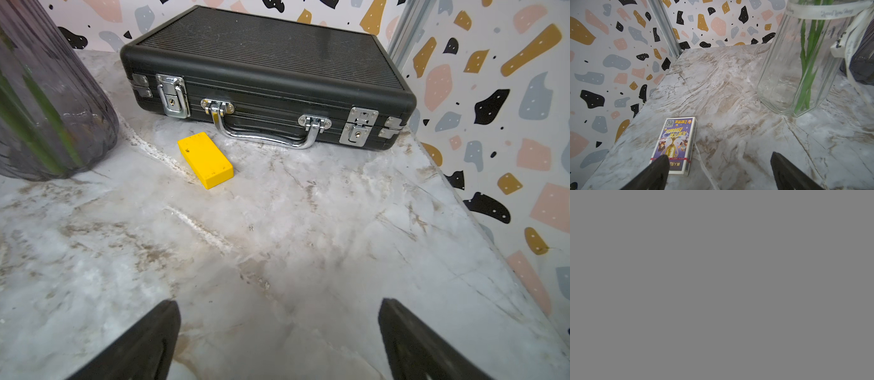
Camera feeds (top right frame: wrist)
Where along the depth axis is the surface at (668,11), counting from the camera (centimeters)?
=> About 36.7 centimeters.
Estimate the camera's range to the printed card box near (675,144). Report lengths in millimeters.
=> Estimated at 175 millimeters.
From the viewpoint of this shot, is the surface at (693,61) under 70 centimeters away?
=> Yep.
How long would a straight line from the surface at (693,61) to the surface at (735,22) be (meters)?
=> About 0.194 meters.
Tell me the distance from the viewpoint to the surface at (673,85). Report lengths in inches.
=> 12.0 inches, roughly.
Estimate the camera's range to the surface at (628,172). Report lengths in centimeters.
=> I'd estimate 17.4 centimeters.
